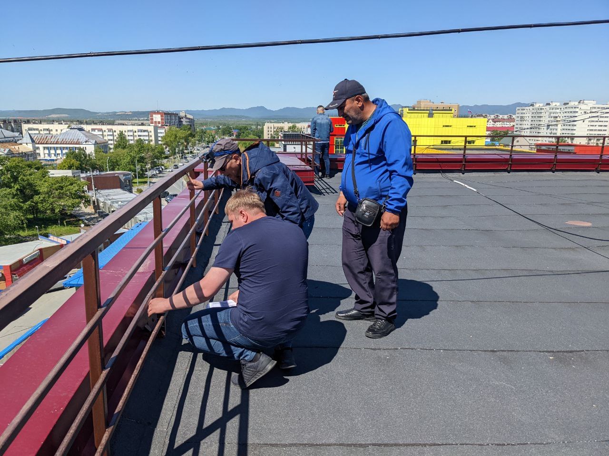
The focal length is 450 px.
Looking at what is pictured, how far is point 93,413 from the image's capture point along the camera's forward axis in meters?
1.92

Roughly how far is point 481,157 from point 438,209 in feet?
17.6

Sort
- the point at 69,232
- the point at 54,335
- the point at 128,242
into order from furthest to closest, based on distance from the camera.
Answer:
the point at 69,232, the point at 128,242, the point at 54,335

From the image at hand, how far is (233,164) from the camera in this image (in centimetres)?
352

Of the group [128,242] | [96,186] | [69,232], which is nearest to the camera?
[128,242]

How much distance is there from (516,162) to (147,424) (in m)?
12.6

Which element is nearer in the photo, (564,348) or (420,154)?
(564,348)

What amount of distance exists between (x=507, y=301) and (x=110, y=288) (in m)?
3.42

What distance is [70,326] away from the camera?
246 centimetres

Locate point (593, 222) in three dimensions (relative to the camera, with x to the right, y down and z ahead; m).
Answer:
(4.79, -0.10, 7.54)

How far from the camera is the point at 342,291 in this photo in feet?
14.4

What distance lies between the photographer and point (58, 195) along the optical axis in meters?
60.8

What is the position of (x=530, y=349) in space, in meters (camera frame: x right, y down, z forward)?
(1.65, 0.89, 3.31)

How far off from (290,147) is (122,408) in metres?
20.5

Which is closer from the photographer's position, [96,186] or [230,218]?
[230,218]

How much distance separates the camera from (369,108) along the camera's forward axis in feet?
10.9

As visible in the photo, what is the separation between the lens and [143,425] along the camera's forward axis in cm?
235

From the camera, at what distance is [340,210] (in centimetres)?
391

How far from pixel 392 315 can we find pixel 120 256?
2.18 metres

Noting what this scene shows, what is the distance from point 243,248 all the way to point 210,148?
1.66 metres

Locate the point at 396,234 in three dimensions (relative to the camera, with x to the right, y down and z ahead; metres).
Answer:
(0.70, 0.05, 3.43)

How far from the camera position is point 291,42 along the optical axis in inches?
193

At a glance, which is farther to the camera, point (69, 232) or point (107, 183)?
point (107, 183)
